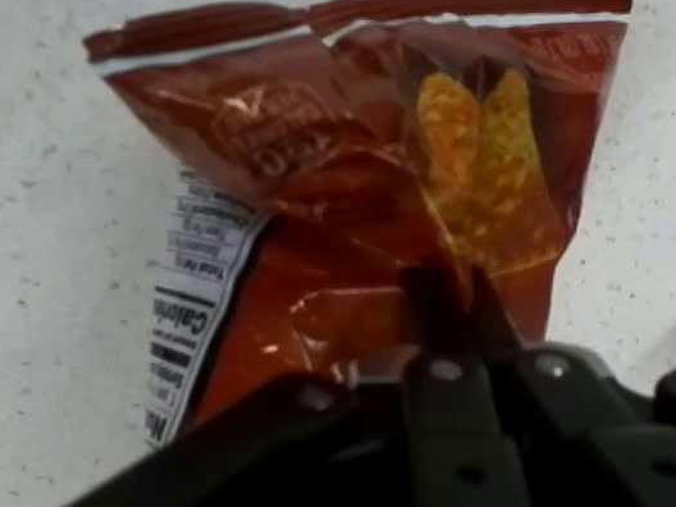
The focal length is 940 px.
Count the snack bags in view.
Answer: There is one snack bag.
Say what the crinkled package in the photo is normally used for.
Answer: holding snack chips
Give me the range from the camera to the surface at (x=305, y=0). Answer in a sentence.
Answer: The photo places the surface at (x=305, y=0) at a depth of 22.0 centimeters.
How far away from the viewer does the red chip bag at (x=332, y=123) sit? Answer in a sentence.
Answer: The camera's distance to the red chip bag at (x=332, y=123) comes out to 14.1 centimeters.
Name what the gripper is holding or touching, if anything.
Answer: a red chip bag
Is the surface at (x=362, y=77) nearer to the camera than the surface at (x=642, y=302), or the other way round? Answer in a sentence.
Answer: For the surface at (x=642, y=302) versus the surface at (x=362, y=77), closer to the camera is the surface at (x=362, y=77).
I need the actual distance from the surface at (x=362, y=77) to the red chip bag at (x=332, y=123), not the on-screen one. Answer in a sentence.
Answer: The direct distance between the surface at (x=362, y=77) and the red chip bag at (x=332, y=123) works out to 0.9 centimeters.
